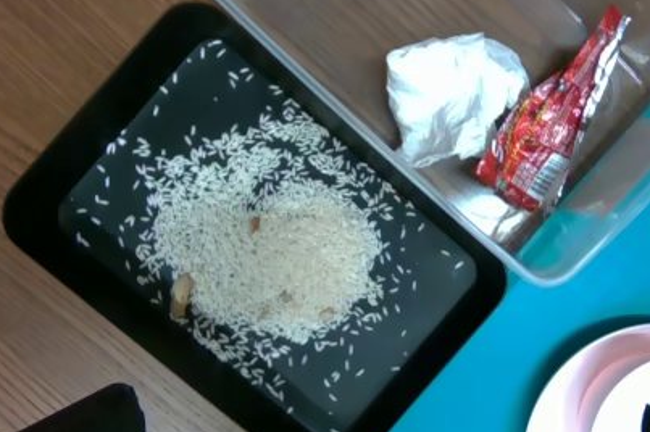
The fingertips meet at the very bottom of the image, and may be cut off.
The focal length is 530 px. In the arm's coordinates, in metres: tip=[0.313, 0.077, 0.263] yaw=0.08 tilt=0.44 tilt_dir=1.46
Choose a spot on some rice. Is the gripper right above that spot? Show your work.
Rice: at (266, 252)
Where the gripper would land: (359, 269)
Error right in the image ≈ -0.062 m
Error up in the image ≈ 0.011 m
Image right, in the arm's axes = (cos(yaw), sin(yaw)) = (cos(0.08), sin(0.08)) = (0.997, 0.080)
Image up, in the arm's axes = (-sin(yaw), cos(yaw)) = (-0.080, 0.997)
Move = error right · image right + error up · image up = -0.062 · (0.997, 0.080) + 0.011 · (-0.080, 0.997) = (-0.063, 0.006) m
New position = tip + move = (0.313, 0.077) + (-0.063, 0.006) = (0.250, 0.083) m
Length of the move = √((-0.063)² + 0.006²) = 0.063 m
Lined up (within 0.02 m)? 0.063 ≥ 0.02, so no
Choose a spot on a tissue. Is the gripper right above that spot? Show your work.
Tissue: at (442, 91)
Where the gripper would land: (359, 269)
Error right in the image ≈ 0.049 m
Error up in the image ≈ 0.112 m
Image right, in the arm's axes = (cos(yaw), sin(yaw)) = (cos(0.08), sin(0.08)) = (0.997, 0.080)
Image up, in the arm's axes = (-sin(yaw), cos(yaw)) = (-0.080, 0.997)
Move = error right · image right + error up · image up = 0.049 · (0.997, 0.080) + 0.112 · (-0.080, 0.997) = (0.040, 0.116) m
New position = tip + move = (0.313, 0.077) + (0.040, 0.116) = (0.353, 0.193) m
Length of the move = √(0.040² + 0.116²) = 0.123 m
Lined up (within 0.02 m)? 0.123 ≥ 0.02, so no
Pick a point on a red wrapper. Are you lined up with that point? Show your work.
Red wrapper: at (555, 121)
Where the gripper would land: (359, 269)
Error right in the image ≈ 0.123 m
Error up in the image ≈ 0.096 m
Image right, in the arm's axes = (cos(yaw), sin(yaw)) = (cos(0.08), sin(0.08)) = (0.997, 0.080)
Image up, in the arm's axes = (-sin(yaw), cos(yaw)) = (-0.080, 0.997)
Move = error right · image right + error up · image up = 0.123 · (0.997, 0.080) + 0.096 · (-0.080, 0.997) = (0.115, 0.106) m
New position = tip + move = (0.313, 0.077) + (0.115, 0.106) = (0.428, 0.183) m
Length of the move = √(0.115² + 0.106²) = 0.156 m
Lined up (within 0.02 m)? 0.156 ≥ 0.02, so no
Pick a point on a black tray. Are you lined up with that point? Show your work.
Black tray: at (55, 179)
Where the gripper would land: (359, 269)
Error right in the image ≈ -0.193 m
Error up in the image ≈ 0.058 m
Image right, in the arm's axes = (cos(yaw), sin(yaw)) = (cos(0.08), sin(0.08)) = (0.997, 0.080)
Image up, in the arm's axes = (-sin(yaw), cos(yaw)) = (-0.080, 0.997)
Move = error right · image right + error up · image up = -0.193 · (0.997, 0.080) + 0.058 · (-0.080, 0.997) = (-0.197, 0.042) m
New position = tip + move = (0.313, 0.077) + (-0.197, 0.042) = (0.116, 0.119) m
Length of the move = √((-0.197)² + 0.042²) = 0.201 m
Lined up (within 0.02 m)? 0.201 ≥ 0.02, so no
